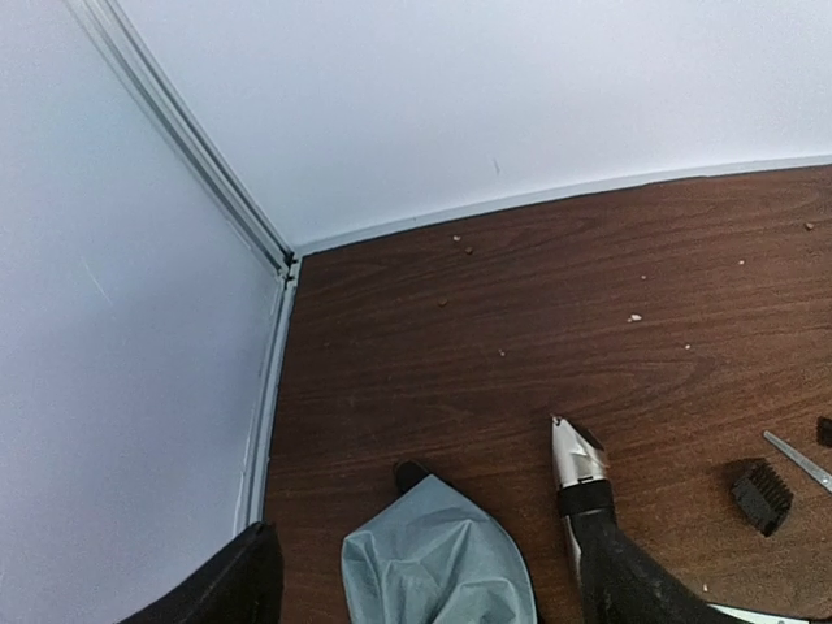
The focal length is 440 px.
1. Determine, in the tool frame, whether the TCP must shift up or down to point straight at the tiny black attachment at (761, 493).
In the end effector's frame, the vertical direction toward the tiny black attachment at (761, 493) is down.
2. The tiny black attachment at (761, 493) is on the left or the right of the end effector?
The side of the gripper that the tiny black attachment at (761, 493) is on is the right.
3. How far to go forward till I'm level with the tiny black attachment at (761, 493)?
Ignoring sideways offset, the tiny black attachment at (761, 493) is ahead of the fingertips along the gripper's axis by 4.4 in.
